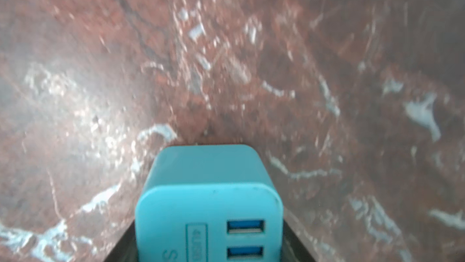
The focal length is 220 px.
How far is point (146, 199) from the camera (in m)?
0.069
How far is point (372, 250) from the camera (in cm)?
11.7
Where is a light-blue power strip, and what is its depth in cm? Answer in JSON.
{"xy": [208, 210], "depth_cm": 7.0}
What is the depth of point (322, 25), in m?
0.096
